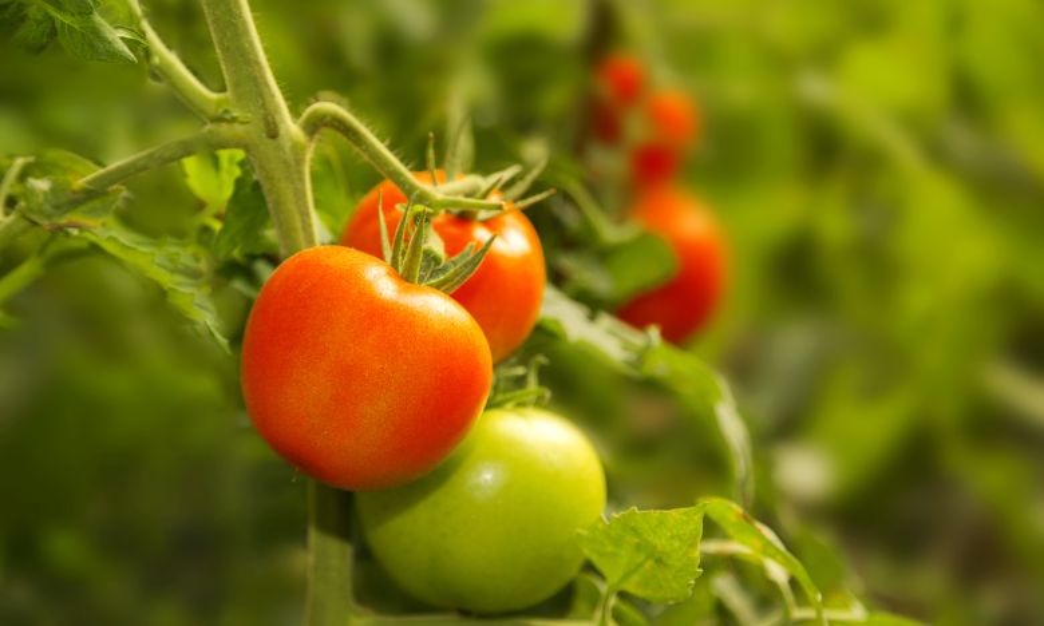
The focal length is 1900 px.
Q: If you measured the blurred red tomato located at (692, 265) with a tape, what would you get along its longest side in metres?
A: ~0.072 metres
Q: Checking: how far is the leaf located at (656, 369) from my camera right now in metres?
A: ~0.592 metres
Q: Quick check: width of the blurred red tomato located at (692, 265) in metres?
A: ~0.050 metres
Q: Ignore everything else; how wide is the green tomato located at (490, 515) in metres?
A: ~0.066 metres
